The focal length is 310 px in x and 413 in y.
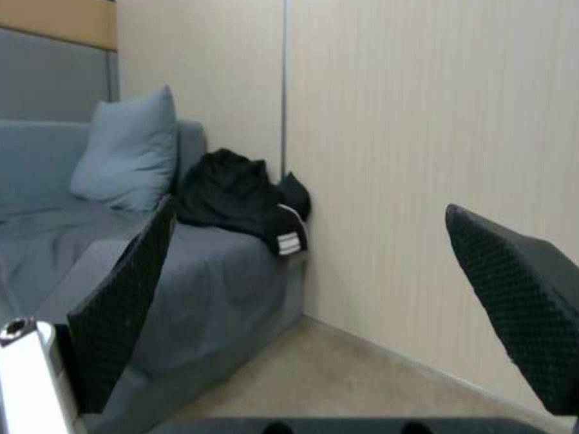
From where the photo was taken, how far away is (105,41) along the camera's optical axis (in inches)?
66.39

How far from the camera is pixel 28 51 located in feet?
4.910

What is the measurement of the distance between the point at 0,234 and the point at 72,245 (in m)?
0.233

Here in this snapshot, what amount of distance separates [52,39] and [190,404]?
1570 mm

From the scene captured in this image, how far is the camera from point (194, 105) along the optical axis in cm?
138.0

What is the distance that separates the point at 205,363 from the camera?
30.21 inches

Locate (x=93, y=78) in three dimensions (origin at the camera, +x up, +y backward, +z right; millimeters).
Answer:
(555, -1684, -1051)

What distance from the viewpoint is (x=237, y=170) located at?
1.123m

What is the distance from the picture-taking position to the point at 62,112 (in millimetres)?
1626

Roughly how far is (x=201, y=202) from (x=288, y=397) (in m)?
0.534

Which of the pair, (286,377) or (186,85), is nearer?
(286,377)

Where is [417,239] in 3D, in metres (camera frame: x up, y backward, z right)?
(-0.047, -0.872, 0.352)

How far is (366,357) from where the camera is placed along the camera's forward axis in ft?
3.075

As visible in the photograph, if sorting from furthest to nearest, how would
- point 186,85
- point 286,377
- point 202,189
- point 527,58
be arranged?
1. point 186,85
2. point 202,189
3. point 286,377
4. point 527,58

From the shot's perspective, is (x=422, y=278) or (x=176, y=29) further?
(x=176, y=29)

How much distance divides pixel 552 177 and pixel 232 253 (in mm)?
736

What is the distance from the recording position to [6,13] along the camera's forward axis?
1.423 metres

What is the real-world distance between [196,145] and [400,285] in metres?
0.894

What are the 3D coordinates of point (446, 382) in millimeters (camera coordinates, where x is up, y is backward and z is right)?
(-332, -841, 419)

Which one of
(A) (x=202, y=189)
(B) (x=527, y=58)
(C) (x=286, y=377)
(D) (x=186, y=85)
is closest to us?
(B) (x=527, y=58)

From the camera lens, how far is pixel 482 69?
2.446 feet

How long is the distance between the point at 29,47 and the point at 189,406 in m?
1.560

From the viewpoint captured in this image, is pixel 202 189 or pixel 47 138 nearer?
pixel 202 189
